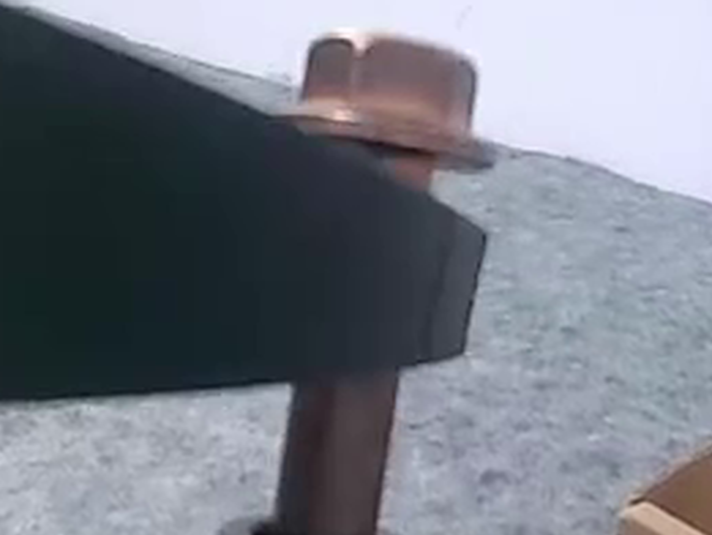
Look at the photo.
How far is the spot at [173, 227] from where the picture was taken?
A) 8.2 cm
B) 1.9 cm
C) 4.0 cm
A
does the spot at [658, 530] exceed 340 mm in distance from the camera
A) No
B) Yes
A
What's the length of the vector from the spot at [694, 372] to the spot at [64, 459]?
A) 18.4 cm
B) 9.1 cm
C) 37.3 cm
A
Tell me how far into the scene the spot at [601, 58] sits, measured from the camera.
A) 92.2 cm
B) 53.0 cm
B
